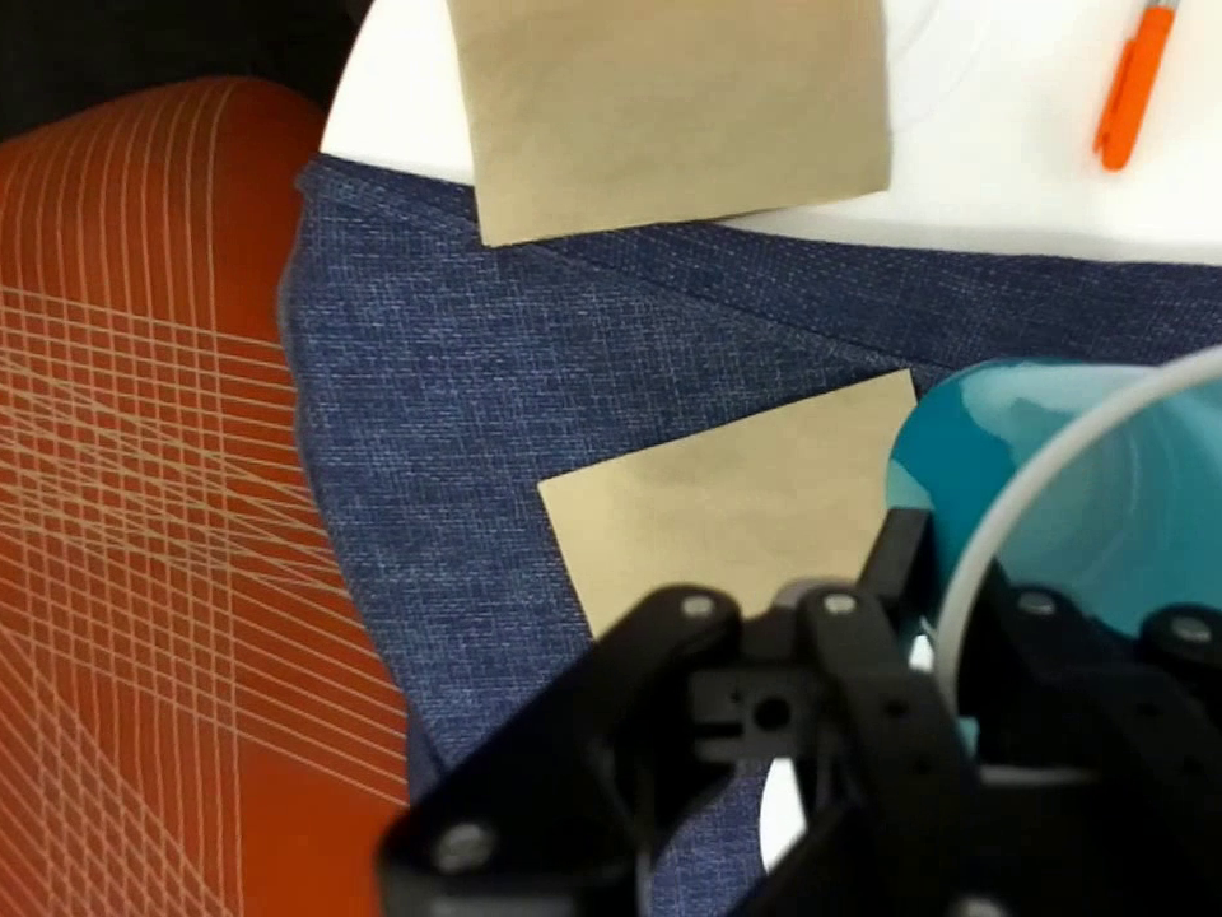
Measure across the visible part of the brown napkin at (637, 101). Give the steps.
Real span ≈ 16.4 cm
Edge pixels: (470, 123), (883, 70)
Apparent span = √((883 - 470)² + (123 - 70)²) = 416 px
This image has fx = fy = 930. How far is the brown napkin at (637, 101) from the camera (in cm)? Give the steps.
Distance = focal length × real span / apparent span = 930 × 16.4 / 416 = 36.7 cm
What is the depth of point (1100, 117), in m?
0.39
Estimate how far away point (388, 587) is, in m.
0.41
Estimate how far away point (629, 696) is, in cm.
10.6
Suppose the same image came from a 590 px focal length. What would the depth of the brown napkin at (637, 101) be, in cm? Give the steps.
Distance = focal length × real span / apparent span = 590 × 16.4 / 416 = 23.3 cm
